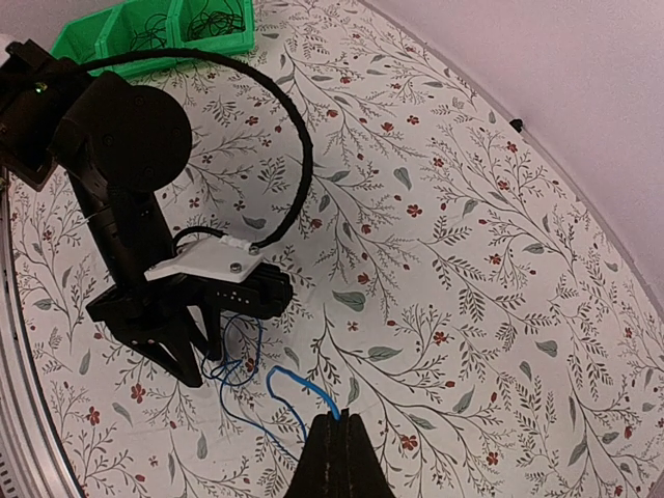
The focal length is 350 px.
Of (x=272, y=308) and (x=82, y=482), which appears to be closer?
(x=272, y=308)

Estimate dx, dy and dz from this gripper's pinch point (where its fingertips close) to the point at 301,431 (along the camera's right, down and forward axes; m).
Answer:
(-0.030, 0.114, 0.196)

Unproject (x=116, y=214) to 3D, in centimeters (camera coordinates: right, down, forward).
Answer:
(-14.1, -2.1, 20.0)

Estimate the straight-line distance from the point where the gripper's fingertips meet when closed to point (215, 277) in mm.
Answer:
139

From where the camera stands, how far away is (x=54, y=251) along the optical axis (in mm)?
345

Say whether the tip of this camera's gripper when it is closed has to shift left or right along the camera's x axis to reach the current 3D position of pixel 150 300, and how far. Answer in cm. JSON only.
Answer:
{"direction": "left", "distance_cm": 12.4}

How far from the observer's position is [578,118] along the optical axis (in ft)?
1.253

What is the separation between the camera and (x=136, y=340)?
22.8 centimetres

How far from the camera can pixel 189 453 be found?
27.3 cm

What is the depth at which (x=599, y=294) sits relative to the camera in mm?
355

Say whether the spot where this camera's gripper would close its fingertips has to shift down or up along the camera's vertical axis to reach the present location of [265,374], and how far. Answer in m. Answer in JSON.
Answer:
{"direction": "down", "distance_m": 0.065}

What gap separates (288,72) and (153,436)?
49.5 centimetres

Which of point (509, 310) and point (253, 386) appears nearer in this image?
point (253, 386)

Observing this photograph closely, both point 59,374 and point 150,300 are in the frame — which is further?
point 59,374

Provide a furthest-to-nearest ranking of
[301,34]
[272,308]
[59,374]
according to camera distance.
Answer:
[301,34]
[59,374]
[272,308]

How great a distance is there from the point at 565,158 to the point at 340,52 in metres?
0.382

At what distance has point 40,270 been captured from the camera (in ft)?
1.096

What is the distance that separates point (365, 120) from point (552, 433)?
1.425 ft

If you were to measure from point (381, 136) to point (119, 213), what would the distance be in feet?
1.068

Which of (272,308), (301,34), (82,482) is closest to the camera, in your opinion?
(272,308)

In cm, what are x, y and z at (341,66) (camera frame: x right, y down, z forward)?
(1.3, -27.0, 48.5)

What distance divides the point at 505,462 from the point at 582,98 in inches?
17.64

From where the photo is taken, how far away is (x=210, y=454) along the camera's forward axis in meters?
0.274

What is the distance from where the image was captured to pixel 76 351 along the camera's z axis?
0.301m

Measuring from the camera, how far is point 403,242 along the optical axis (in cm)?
37.1

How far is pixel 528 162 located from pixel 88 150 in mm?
490

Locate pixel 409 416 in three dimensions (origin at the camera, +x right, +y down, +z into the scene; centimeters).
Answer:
(7.0, 15.8, 29.8)
